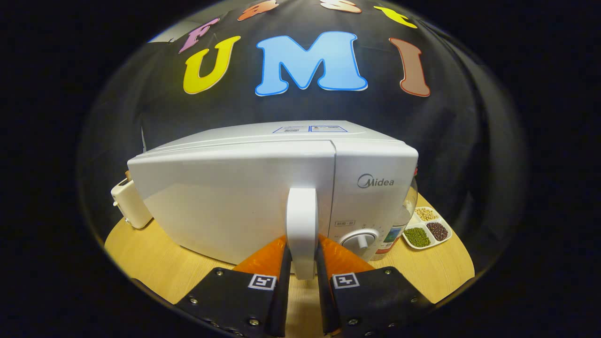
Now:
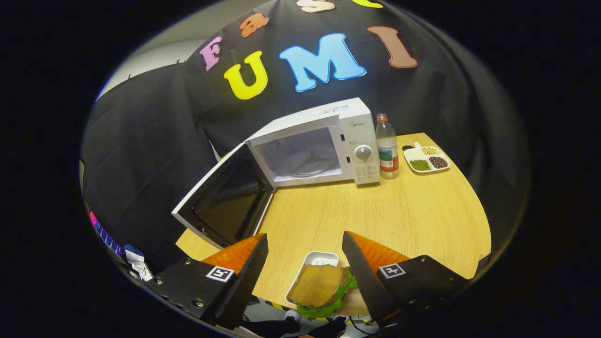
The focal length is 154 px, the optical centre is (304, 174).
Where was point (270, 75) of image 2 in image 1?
[232, 66]
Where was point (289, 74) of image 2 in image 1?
[257, 69]
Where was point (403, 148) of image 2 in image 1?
hidden
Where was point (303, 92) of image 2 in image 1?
[265, 97]
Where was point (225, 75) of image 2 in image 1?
[188, 60]
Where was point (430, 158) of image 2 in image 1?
[428, 226]
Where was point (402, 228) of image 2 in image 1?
out of view
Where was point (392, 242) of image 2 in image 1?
out of view
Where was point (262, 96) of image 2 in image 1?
[210, 93]
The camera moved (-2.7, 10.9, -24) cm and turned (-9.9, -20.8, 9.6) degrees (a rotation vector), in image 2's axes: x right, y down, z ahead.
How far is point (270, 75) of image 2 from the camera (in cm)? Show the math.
Match in image 1: (232, 66)
Lens distortion: too large to triangulate
Depth ≈ 61.0 cm
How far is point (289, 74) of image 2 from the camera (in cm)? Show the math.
Match in image 1: (257, 69)
Lens distortion: too large to triangulate
Depth ≈ 58.3 cm
